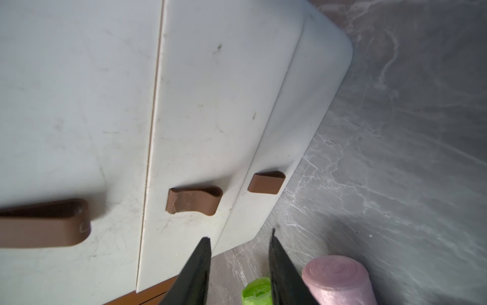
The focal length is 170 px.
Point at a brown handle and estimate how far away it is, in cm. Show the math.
Position in the image: (53, 224)
Edges: (43, 203), (45, 247)
Size in pixels = sqrt((45 - 43)**2 + (247 - 203)**2) = 44 px
Actual size ~ 2.1 cm
Depth = focal length * actual size / size in pixels = 170 * 2.1 / 44 = 8.1 cm
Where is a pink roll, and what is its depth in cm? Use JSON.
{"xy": [335, 276], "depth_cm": 12.8}
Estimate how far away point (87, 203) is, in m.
0.092
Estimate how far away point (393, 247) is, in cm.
12.9
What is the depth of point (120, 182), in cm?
9.8
